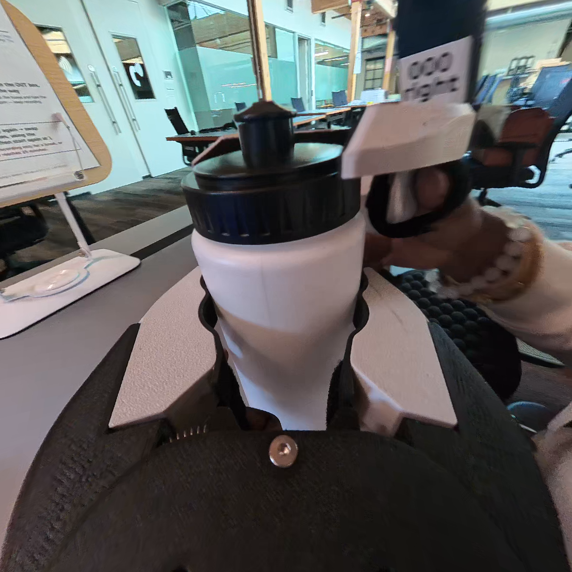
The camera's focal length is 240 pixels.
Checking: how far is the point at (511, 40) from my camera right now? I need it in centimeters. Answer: 482.1 centimeters
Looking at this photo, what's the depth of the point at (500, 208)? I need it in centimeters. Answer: 17.4 centimeters
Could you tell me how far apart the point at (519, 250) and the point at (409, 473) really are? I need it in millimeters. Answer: 194 millimeters
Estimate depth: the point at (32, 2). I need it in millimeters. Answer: 2911 millimeters
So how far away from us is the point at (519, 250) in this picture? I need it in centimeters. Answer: 16.7 centimeters
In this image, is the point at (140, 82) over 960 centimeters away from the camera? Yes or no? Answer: No
